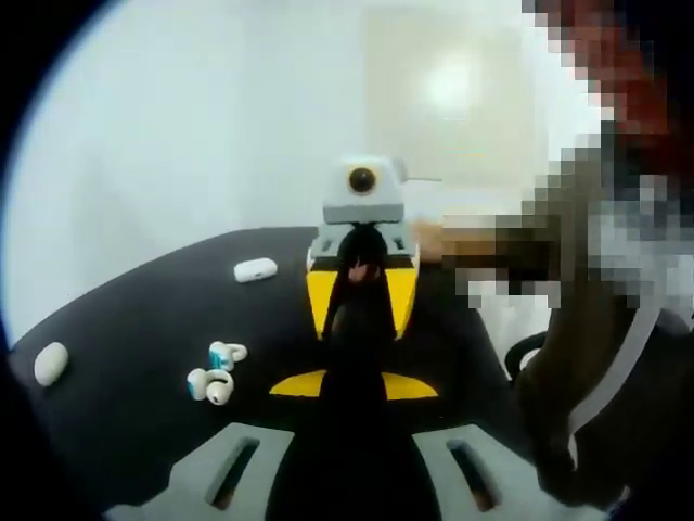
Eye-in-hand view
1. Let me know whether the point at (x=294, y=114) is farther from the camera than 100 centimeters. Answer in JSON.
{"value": false}
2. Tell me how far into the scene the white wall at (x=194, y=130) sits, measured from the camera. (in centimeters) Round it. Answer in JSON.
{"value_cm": 49}
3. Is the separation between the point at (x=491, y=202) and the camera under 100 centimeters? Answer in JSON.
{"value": true}
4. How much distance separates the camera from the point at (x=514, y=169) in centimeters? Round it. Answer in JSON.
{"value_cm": 57}
